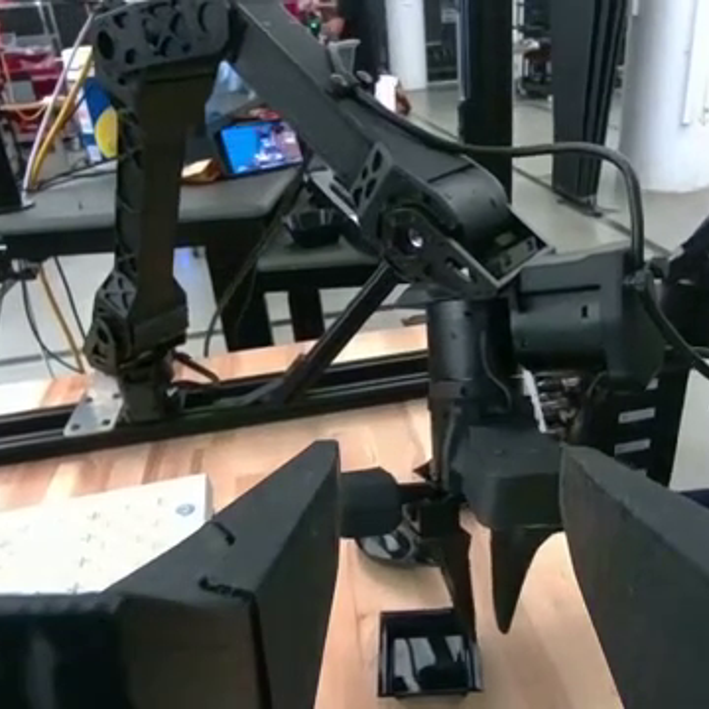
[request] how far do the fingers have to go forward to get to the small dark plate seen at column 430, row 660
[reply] About 21.9cm
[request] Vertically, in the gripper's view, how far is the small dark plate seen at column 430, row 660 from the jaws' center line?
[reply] Down 26.2cm
